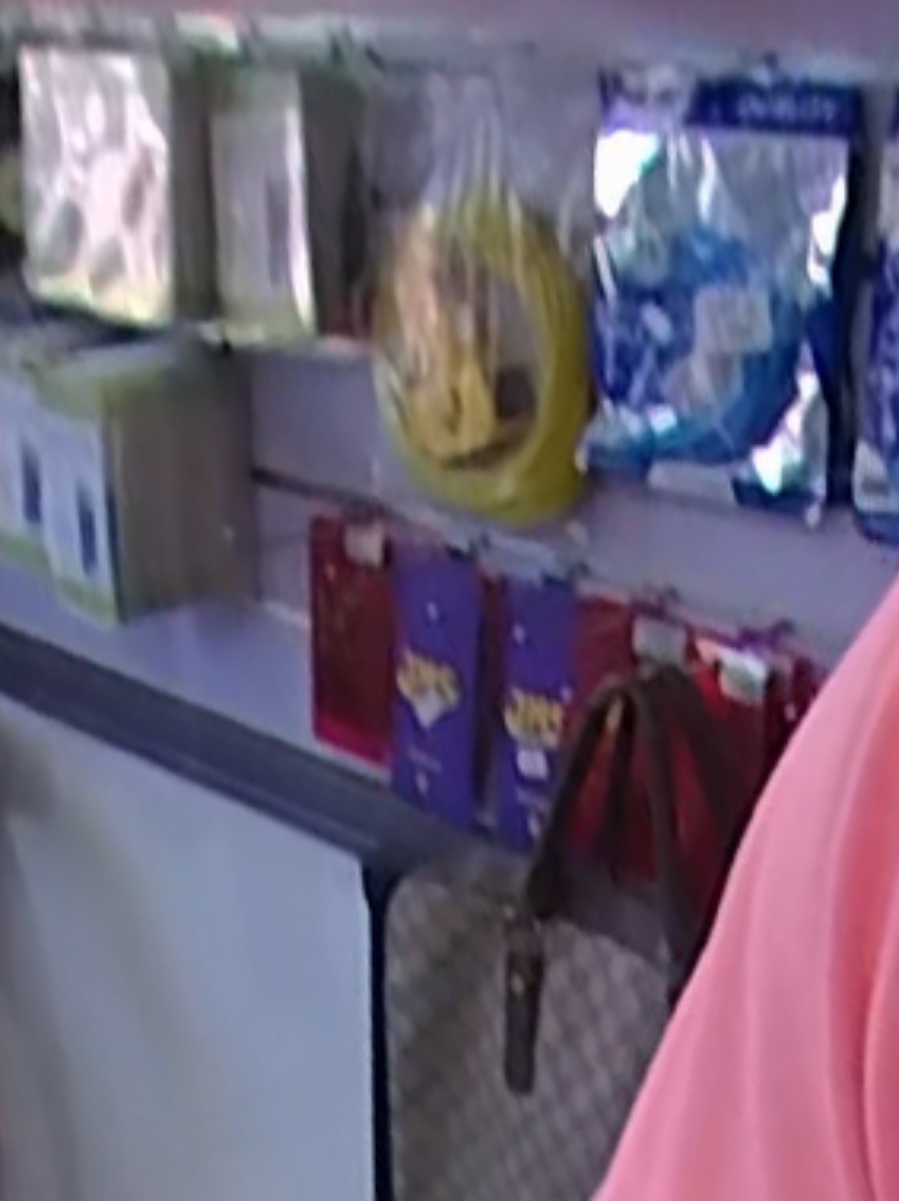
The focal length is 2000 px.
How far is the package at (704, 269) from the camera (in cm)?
114.3
